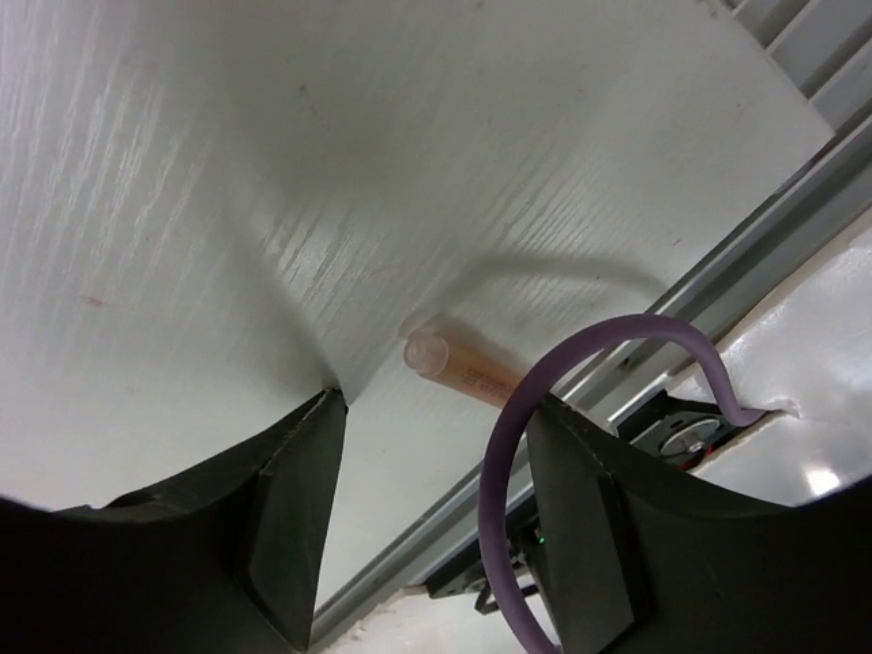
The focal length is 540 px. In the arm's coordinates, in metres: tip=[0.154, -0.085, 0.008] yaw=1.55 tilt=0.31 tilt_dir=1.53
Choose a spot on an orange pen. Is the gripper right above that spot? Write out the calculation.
Orange pen: pixel (472, 371)
Spot straight below the gripper: (424, 380)
Offset right in the image: about 0.012 m
Offset up in the image: about 0.006 m
Image right, in the arm's axes = (cos(yaw), sin(yaw)) = (cos(1.55), sin(1.55)) = (0.021, 1.000)
Image up, in the arm's axes = (-sin(yaw), cos(yaw)) = (-1.000, 0.021)
Move = offset right * image right + offset up * image up = 0.012 * (0.021, 1.000) + 0.006 * (-1.000, 0.021) = (-0.006, 0.012) m
New position = tip + move = (0.154, -0.085) + (-0.006, 0.012) = (0.148, -0.073) m
Distance to move = sqrt((-0.006)^2 + 0.012^2) = 0.013 m
Lined up (within 0.02 m)? 0.013 < 0.02, so yes
